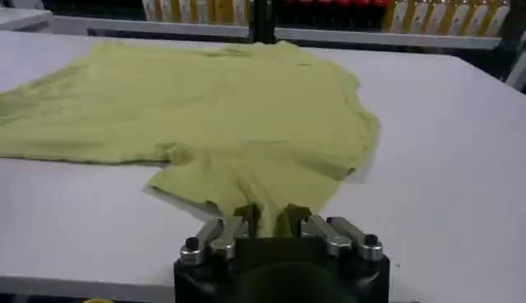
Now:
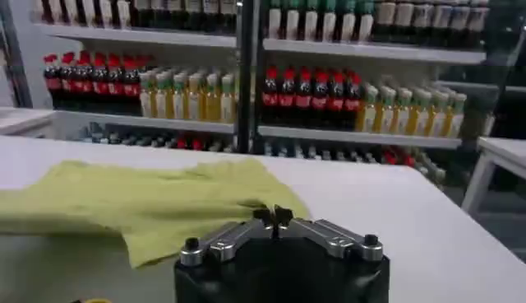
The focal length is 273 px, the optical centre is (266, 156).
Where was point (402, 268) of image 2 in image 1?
[455, 135]
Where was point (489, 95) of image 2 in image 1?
out of view
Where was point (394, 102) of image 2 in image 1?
out of view
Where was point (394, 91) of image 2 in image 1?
out of view
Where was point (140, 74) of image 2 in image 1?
out of view
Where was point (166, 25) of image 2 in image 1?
out of view
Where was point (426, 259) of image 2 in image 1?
[479, 129]
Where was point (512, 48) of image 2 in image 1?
out of view
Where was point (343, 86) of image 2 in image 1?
out of view
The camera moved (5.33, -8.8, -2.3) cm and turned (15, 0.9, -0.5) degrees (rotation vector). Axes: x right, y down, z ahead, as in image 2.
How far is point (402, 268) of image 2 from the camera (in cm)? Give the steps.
Match in image 1: (455, 135)
Lens distortion: small
With the camera's turn undone = (455, 135) rotated by (-15, -0.9, 0.5) degrees = (451, 209)
Parallax in y = 209 − 268 = -59 px
Pixels from centre = 209 − 156 = 53 px
Depth = (focal length × move down − pixels from centre × move ahead) ÷ parallax = (273 × (-8.8) − 53 × (-2.3)) ÷ (-59) = (-2402.4 − (-121.9)) ÷ (-59) = -2280.5 ÷ (-59) = 38.7 cm
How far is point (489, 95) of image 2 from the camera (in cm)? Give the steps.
Match in image 1: out of view, so can't triangulate
Depth by eye ≈ 106.8 cm
